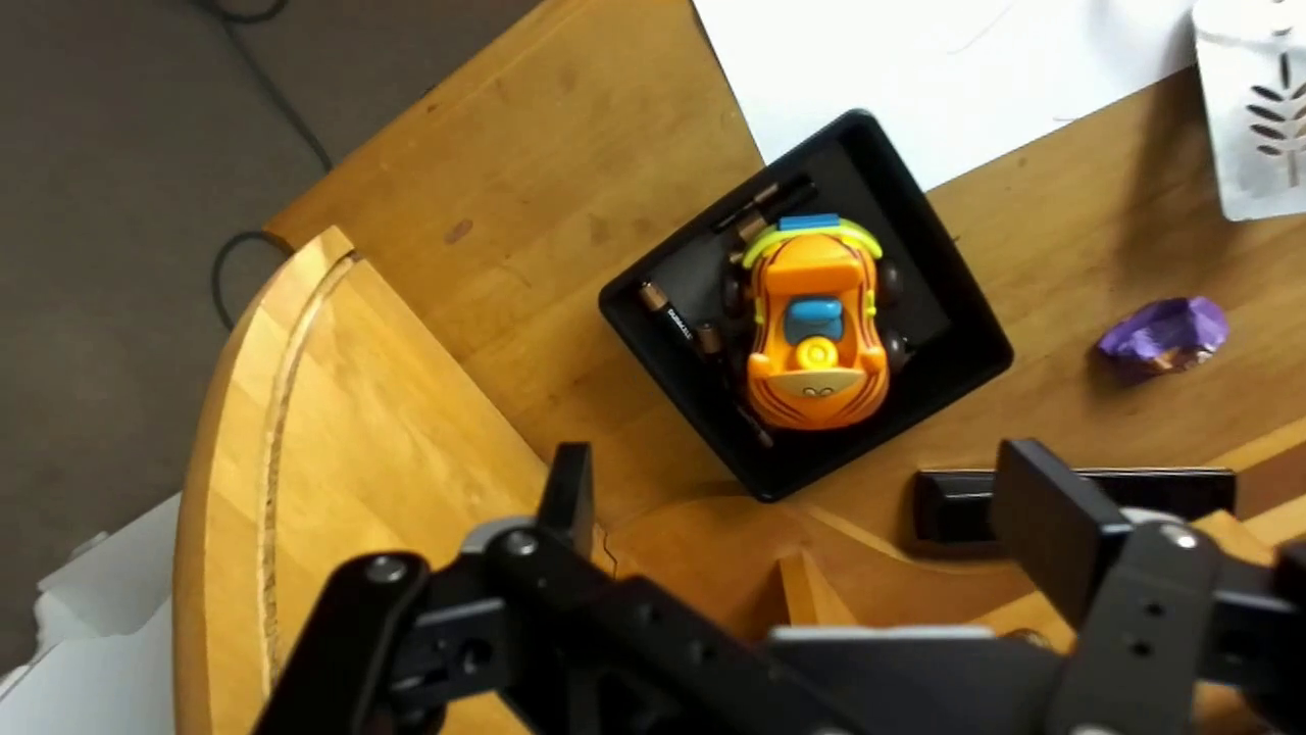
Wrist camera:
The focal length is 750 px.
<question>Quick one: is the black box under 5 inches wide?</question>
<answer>No</answer>
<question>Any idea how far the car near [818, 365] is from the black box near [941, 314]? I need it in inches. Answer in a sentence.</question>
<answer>As the crow flies, the car near [818, 365] to the black box near [941, 314] is 4.2 inches.</answer>
